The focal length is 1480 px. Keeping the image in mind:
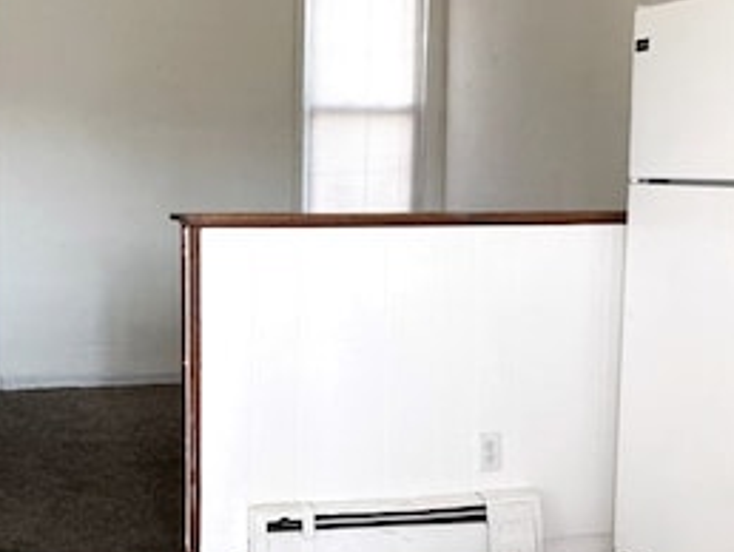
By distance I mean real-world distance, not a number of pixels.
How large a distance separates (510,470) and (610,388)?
0.41 meters

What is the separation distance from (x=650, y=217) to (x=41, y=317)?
182 inches

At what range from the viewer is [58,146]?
8.07 m

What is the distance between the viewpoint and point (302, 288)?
4341 mm

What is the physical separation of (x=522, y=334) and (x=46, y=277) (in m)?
4.20

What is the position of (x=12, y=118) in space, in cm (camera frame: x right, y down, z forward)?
(-187, -83, 799)

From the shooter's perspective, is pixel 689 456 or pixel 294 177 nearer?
pixel 689 456

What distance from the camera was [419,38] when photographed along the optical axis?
27.7ft

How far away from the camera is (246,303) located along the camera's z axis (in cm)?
430

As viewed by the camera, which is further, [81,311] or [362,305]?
[81,311]

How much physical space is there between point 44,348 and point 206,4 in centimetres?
207

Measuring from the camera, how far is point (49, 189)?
8.07m

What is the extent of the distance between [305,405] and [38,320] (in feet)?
13.3

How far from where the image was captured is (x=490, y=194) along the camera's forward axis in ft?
24.7

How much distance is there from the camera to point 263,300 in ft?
14.1

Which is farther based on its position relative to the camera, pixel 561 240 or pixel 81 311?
pixel 81 311

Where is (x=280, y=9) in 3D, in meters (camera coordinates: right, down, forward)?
(-0.47, -1.46, 8.33)

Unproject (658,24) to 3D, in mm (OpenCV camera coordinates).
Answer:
(812, -698, 4145)

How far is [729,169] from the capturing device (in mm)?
3826

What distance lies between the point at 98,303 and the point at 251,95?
1422mm

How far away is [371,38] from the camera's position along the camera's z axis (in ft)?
27.7
